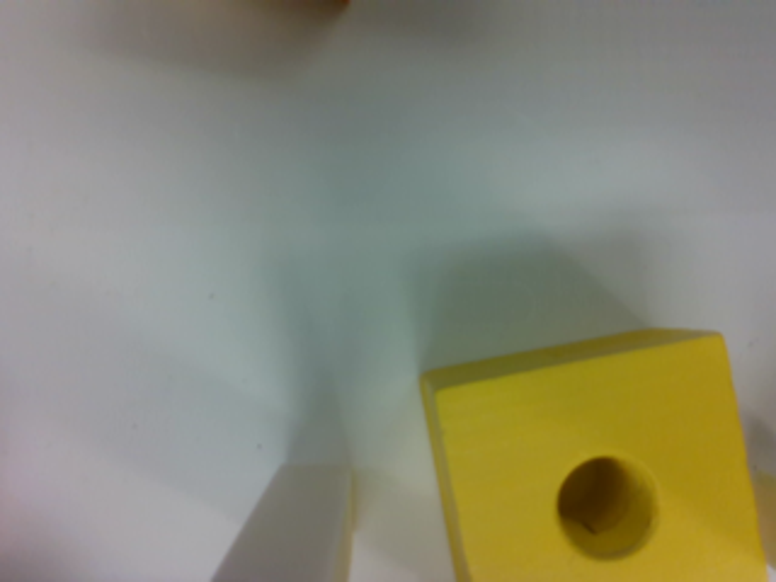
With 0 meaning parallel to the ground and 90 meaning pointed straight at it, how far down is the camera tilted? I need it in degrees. 88 degrees
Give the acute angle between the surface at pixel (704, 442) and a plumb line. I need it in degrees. 88 degrees
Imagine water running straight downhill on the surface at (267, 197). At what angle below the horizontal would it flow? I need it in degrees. 0 degrees
